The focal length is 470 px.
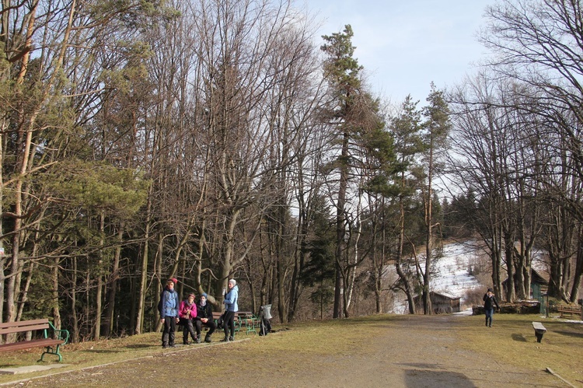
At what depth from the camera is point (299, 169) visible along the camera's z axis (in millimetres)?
19078

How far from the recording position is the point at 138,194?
11.5 m

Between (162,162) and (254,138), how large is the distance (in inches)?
158

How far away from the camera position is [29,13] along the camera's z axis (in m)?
12.3

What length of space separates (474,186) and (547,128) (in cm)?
1312

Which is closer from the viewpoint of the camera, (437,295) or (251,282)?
(251,282)

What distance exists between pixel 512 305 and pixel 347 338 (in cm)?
1631

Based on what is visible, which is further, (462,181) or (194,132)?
(462,181)

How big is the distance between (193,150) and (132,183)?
665cm

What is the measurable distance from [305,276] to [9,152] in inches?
981

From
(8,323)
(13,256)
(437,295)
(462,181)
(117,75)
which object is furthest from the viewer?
(437,295)

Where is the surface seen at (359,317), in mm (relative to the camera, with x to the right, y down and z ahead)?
(3453, 6274, 24000)

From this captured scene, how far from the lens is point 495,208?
92.0 feet

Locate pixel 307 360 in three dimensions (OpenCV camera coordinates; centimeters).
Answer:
(32, 338, 961)

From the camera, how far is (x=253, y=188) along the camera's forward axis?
59.6 ft

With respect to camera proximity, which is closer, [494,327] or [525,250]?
[494,327]

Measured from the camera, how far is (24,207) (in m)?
15.1

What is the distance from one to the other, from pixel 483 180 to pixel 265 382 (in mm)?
20258

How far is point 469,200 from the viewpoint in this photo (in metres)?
31.2

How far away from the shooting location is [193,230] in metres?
21.6

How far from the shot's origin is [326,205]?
115ft

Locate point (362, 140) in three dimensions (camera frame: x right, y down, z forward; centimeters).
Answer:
(384, -289, 2552)

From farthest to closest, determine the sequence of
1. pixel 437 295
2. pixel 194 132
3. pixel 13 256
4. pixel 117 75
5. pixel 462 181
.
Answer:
1. pixel 437 295
2. pixel 462 181
3. pixel 194 132
4. pixel 13 256
5. pixel 117 75
